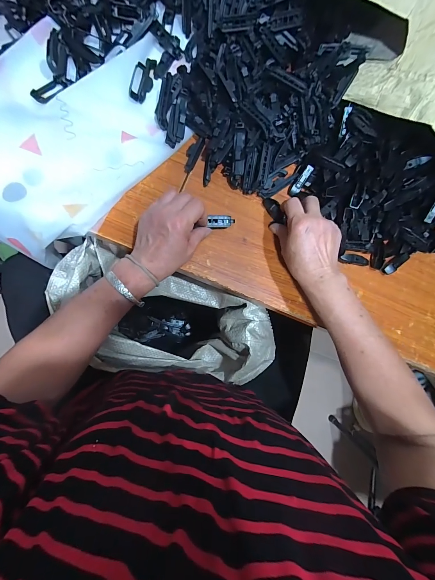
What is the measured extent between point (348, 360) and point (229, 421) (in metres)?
0.17

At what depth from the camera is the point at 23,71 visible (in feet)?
1.22

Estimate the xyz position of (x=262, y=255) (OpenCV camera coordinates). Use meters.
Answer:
(0.073, -0.056, 0.423)

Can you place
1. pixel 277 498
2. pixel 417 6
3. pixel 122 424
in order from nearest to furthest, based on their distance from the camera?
pixel 277 498, pixel 122 424, pixel 417 6

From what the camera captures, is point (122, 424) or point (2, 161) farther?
point (2, 161)

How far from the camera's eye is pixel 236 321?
1.523 ft

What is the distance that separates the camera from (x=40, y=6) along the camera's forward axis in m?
0.39

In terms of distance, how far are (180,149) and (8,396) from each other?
39.7 cm

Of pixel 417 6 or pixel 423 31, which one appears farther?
pixel 423 31

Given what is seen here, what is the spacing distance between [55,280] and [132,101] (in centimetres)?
31.1

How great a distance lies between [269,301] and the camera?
0.42 m

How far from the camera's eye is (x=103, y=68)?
397 millimetres

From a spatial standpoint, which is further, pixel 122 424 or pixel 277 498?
pixel 122 424

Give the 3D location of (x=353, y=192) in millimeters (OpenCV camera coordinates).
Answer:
(216, -155, 415)

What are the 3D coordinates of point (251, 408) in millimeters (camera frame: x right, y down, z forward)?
(40, 141, 311)

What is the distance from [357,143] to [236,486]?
48.4cm

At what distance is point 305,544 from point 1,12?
2.430ft

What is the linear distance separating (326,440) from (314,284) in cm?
91.0

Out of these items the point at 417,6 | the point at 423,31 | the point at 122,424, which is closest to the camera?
the point at 122,424

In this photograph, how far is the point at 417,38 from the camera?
1.225 ft

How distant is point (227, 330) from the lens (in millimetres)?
471

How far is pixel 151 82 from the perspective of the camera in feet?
1.38

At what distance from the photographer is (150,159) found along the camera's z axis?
0.41 m
